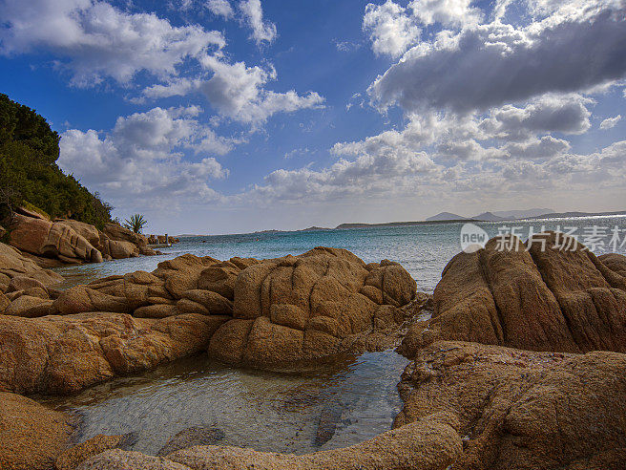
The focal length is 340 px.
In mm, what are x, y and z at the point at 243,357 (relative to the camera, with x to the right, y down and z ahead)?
(-1398, 2463, 6628)

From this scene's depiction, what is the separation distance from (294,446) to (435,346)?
3.25 meters

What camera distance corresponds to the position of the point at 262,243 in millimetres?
65939

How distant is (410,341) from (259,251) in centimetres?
3590

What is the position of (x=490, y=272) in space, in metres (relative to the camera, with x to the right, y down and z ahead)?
(4.15, 0.91, 8.26)

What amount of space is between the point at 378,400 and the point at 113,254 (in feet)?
113

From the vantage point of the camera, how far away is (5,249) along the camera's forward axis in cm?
1810

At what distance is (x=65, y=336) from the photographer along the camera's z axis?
587 cm

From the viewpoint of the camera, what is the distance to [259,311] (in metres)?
7.54

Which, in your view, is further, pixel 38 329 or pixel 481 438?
pixel 38 329

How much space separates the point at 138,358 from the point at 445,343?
576cm

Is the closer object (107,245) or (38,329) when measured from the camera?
(38,329)

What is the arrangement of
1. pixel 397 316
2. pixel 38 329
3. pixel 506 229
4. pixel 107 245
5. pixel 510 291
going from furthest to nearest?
pixel 107 245, pixel 506 229, pixel 397 316, pixel 510 291, pixel 38 329

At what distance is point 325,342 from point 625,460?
4811mm

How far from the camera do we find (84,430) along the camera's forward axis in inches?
173

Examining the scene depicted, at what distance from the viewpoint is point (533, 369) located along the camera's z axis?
4.77 meters

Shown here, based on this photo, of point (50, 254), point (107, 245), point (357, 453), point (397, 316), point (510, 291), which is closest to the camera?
point (357, 453)

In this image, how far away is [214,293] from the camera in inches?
323

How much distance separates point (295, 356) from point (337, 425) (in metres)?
2.30

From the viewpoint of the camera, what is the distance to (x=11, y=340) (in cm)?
543

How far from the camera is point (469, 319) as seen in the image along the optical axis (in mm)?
6713

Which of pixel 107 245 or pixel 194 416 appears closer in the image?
pixel 194 416

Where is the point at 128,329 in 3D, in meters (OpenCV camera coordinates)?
(-3.85, 1.96, 6.73)
